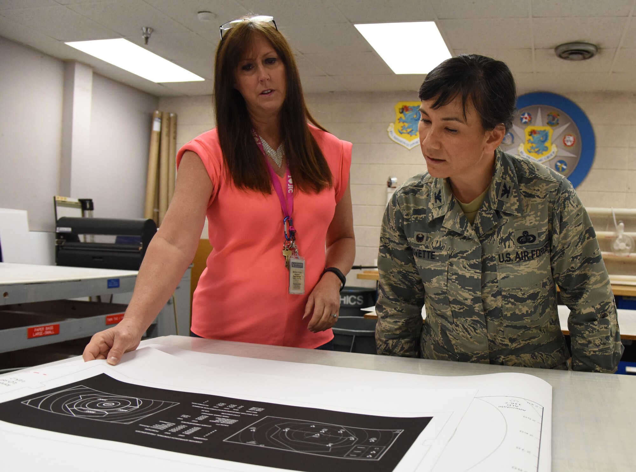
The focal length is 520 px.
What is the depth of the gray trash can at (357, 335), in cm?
222.7
